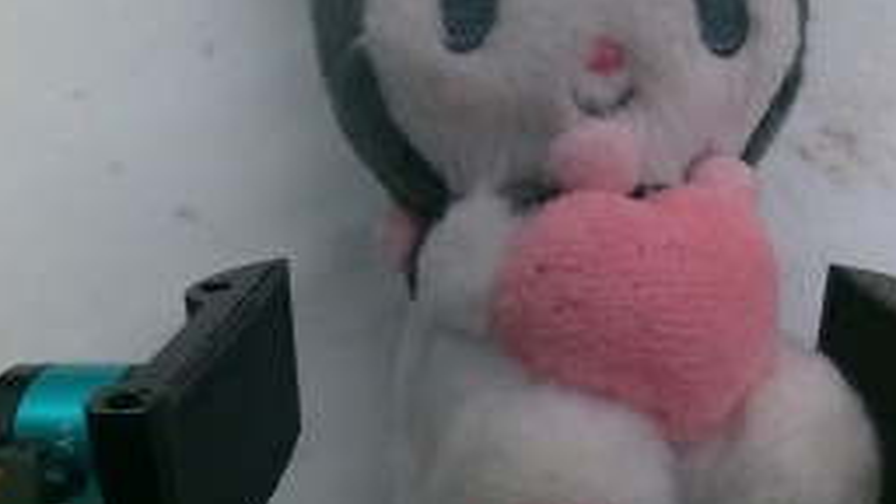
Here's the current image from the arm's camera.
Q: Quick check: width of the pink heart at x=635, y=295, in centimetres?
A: 2.6 centimetres wide.
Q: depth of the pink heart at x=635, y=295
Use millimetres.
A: I'd estimate 69 millimetres.
